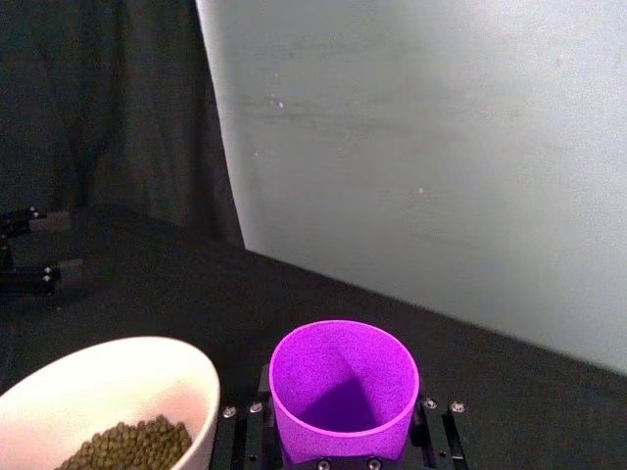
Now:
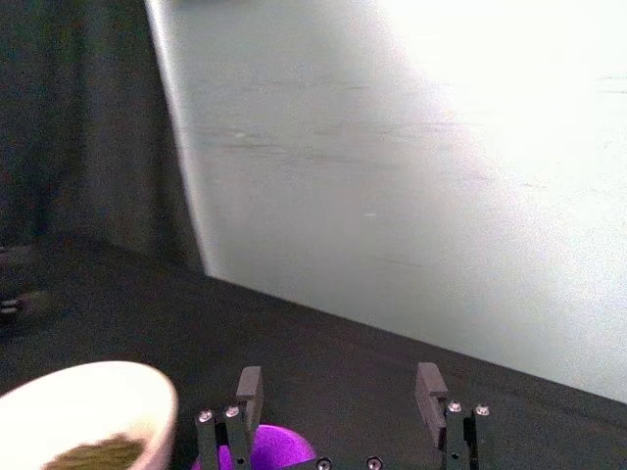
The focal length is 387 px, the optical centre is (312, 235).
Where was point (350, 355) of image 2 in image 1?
[405, 342]
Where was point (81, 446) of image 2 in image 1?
[120, 425]
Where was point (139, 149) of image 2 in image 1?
[178, 119]
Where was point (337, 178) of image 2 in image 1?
[385, 150]
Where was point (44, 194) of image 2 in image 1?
[85, 164]
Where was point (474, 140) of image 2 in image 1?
[547, 106]
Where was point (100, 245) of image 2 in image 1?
[139, 216]
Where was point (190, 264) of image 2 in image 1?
[228, 239]
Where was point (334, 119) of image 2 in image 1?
[385, 86]
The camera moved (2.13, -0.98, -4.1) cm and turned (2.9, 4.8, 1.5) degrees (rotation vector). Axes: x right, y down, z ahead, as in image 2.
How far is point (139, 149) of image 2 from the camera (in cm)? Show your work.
Match in image 1: (178, 119)
Lens distortion: small
Without the rotation = (178, 119) rotated by (-2.9, -4.8, -1.5) degrees = (140, 141)
Parallax in y = 141 - 149 = -8 px, too small to triangulate
Depth ≈ 87.2 cm
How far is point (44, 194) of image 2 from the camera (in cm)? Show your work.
Match in image 1: (85, 164)
Lens distortion: small
Without the rotation = (85, 164) rotated by (-2.9, -4.8, -1.5) degrees = (39, 187)
Parallax in y = 187 - 194 = -7 px, too small to triangulate
Depth ≈ 79.9 cm
